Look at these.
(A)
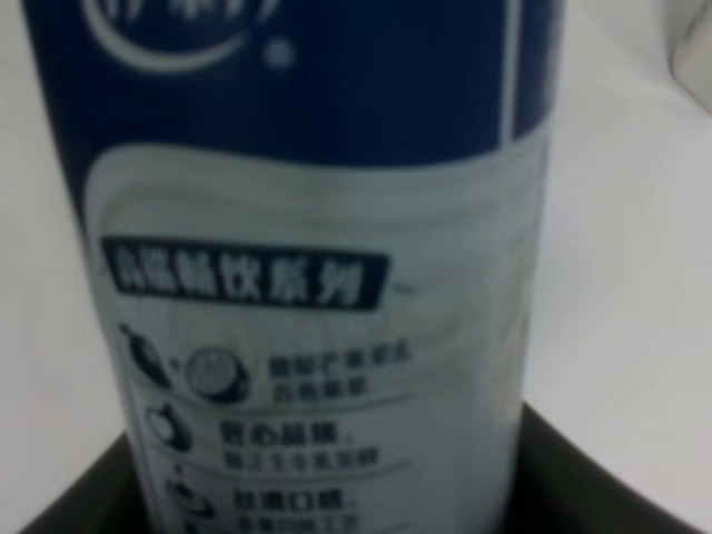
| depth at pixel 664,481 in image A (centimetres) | 26.4 |
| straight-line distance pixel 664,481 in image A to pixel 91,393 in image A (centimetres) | 22.3 |
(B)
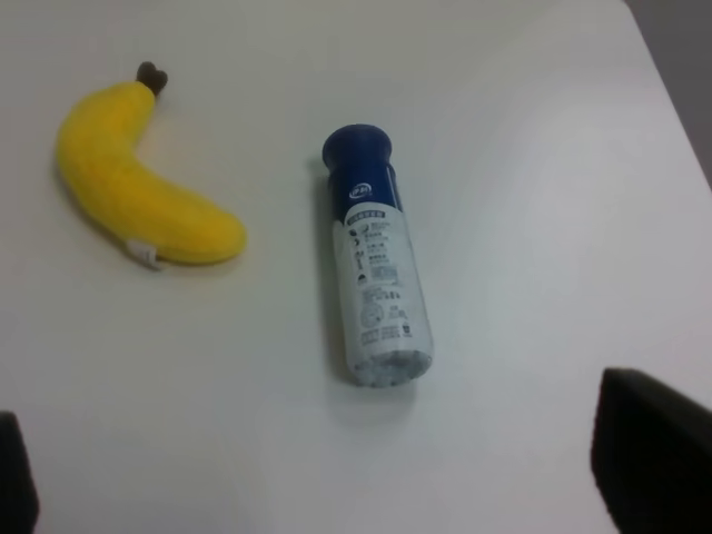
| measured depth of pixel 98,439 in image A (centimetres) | 26.0 |
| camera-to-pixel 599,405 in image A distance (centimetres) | 27.2 |
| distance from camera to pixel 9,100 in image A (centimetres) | 30.1 |
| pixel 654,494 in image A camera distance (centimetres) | 26.3 |
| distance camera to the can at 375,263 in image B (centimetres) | 38.3 |
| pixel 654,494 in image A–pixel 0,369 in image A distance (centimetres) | 25.5 |
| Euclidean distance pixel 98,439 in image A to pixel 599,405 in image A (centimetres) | 19.4 |
